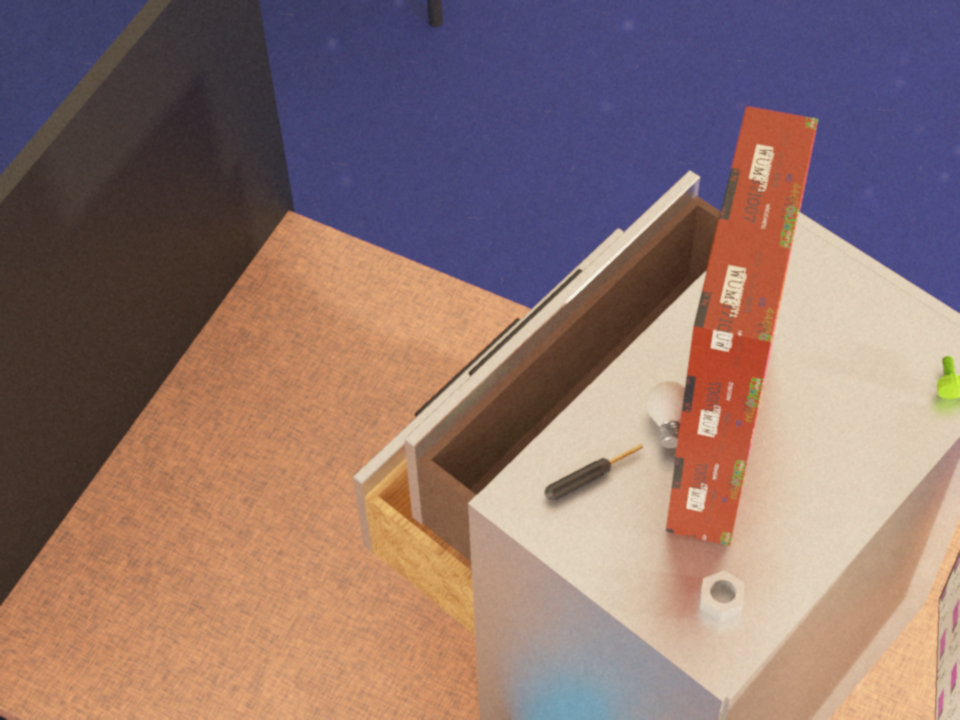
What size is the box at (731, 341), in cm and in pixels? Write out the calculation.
Physical size ≈ 34.8 cm
Opposite edges: (692, 536), (778, 112)
Size in pixels = sqrt((778 - 692)^2 + (536 - 112)^2) = 433 px
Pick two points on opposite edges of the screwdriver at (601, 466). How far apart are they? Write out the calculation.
Physical size ≈ 9.3 cm
Opposite edges: (545, 496), (641, 445)
Size in pixels = sqrt((641 - 545)^2 + (496 - 445)^2) = 109 px
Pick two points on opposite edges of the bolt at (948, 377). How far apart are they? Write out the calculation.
Physical size ≈ 3.6 cm
Opposite edges: (948, 356), (948, 398)
Size in pixels = 398 - 356 = 42 px
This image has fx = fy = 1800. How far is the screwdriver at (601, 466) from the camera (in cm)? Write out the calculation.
Depth = focal length * physical size / size in pixels = 1800 * 9.3 / 109 = 153.6 cm
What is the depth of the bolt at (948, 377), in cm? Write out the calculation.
Depth = focal length * physical size / size in pixels = 1800 * 3.6 / 42 = 154.3 cm
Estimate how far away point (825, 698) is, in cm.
175.4
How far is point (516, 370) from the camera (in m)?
1.588
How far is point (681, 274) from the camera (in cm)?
176.1
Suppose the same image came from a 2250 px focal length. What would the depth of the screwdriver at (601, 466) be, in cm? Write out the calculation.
Depth = focal length * physical size / size in pixels = 2250 * 9.3 / 109 = 192.0 cm
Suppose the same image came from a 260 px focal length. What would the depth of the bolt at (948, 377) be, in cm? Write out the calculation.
Depth = focal length * physical size / size in pixels = 260 * 3.6 / 42 = 22.3 cm
